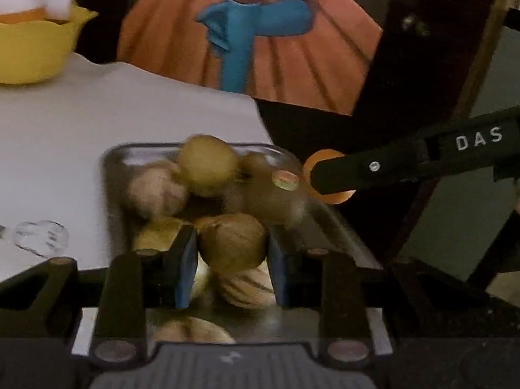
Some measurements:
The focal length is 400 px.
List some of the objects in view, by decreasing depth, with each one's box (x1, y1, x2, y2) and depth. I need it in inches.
- metal tray: [103, 144, 379, 343]; 13.7 in
- yellow round fruit: [133, 217, 187, 252]; 9.3 in

